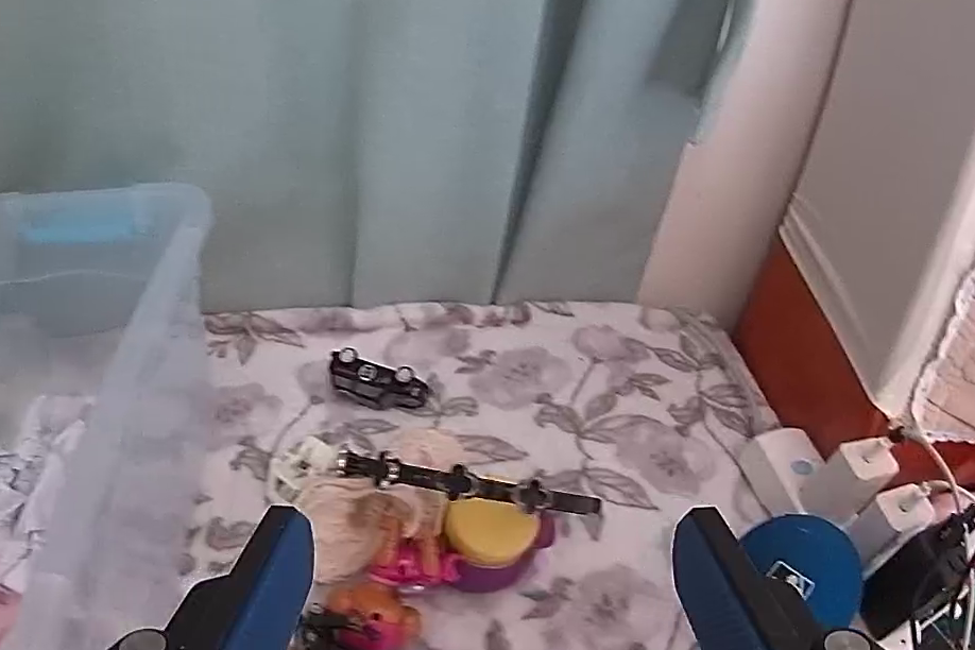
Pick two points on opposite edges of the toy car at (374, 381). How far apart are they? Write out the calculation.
Actual size: about 6.9 cm
Edges: (329, 366), (427, 399)
Size in pixels = sqrt((427 - 329)^2 + (399 - 366)^2) = 103 px
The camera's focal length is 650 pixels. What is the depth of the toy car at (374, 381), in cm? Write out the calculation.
Depth = focal length * actual size / size in pixels = 650 * 6.9 / 103 = 43.5 cm
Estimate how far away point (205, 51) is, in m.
0.319
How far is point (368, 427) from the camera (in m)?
0.424
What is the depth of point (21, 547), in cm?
27.5
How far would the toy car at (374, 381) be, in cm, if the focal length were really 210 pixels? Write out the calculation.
Depth = focal length * actual size / size in pixels = 210 * 6.9 / 103 = 14.1 cm
